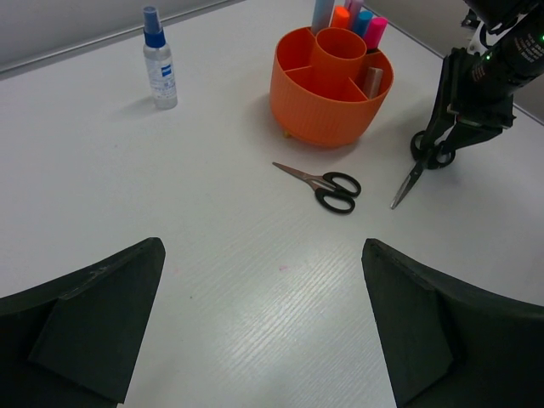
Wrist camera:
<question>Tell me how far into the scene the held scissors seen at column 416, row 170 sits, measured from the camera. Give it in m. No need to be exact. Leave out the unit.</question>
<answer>0.45</answer>
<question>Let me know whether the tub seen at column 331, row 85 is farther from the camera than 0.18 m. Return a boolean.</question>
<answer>true</answer>
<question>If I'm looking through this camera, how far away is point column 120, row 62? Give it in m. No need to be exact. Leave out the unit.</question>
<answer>0.48</answer>
